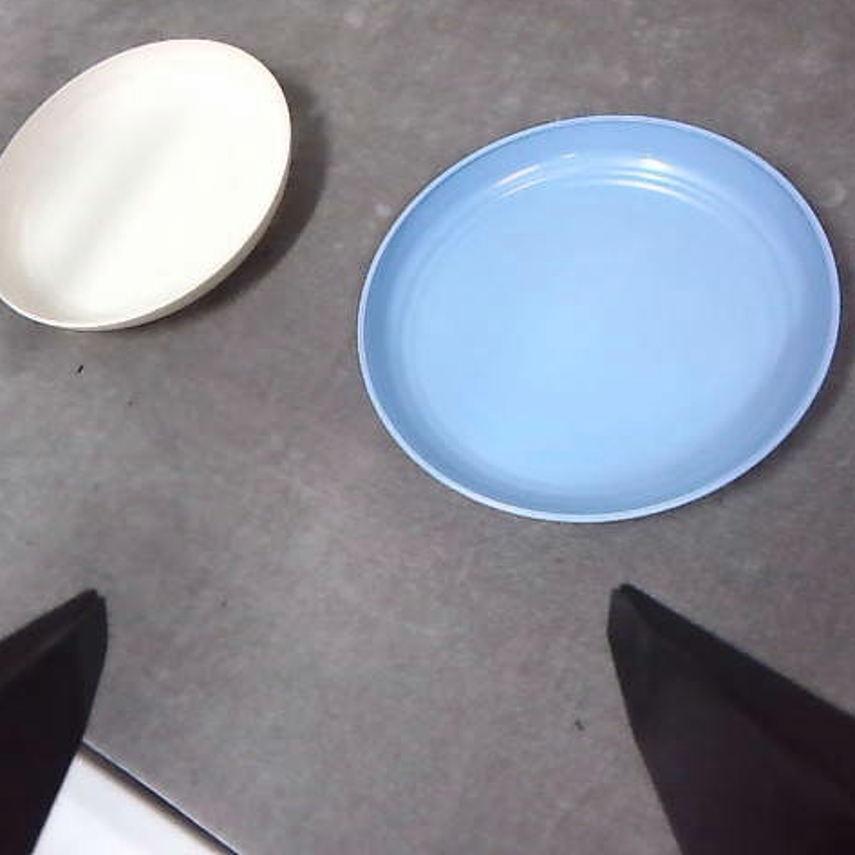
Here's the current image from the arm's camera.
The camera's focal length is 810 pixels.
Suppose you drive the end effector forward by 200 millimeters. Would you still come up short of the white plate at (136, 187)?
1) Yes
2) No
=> 1) Yes
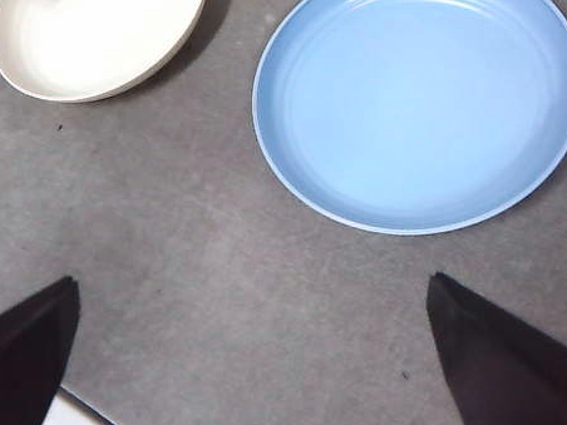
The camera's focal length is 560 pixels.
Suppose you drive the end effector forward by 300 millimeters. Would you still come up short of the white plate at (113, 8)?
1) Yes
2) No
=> 1) Yes
